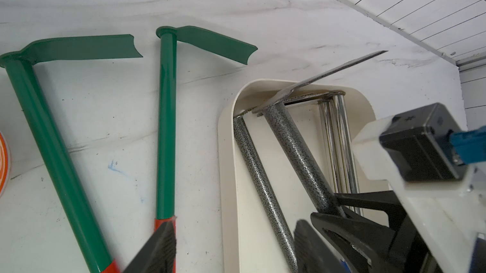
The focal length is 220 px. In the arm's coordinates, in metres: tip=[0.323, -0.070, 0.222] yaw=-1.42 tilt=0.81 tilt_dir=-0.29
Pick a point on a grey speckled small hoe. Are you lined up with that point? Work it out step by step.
Grey speckled small hoe: at (300, 153)
Going straight down, the gripper lands at: (163, 190)
Offset right in the picture ≈ 0.109 m
Offset up in the picture ≈ 0.036 m
Picture right, in the arm's axes = (cos(yaw), sin(yaw)) = (cos(-1.42), sin(-1.42)) = (0.150, -0.989)
Picture up, in the arm's axes = (-sin(yaw), cos(yaw)) = (0.989, 0.150)
Move = offset right · picture right + offset up · picture up = 0.109 · (0.150, -0.989) + 0.036 · (0.989, 0.150) = (0.052, -0.102) m
New position = tip + move = (0.323, -0.070) + (0.052, -0.102) = (0.375, -0.172) m
Distance to move = √(0.052² + (-0.102)²) = 0.114 m
Lined up (within 0.02 m)? 0.114 ≥ 0.02, so no
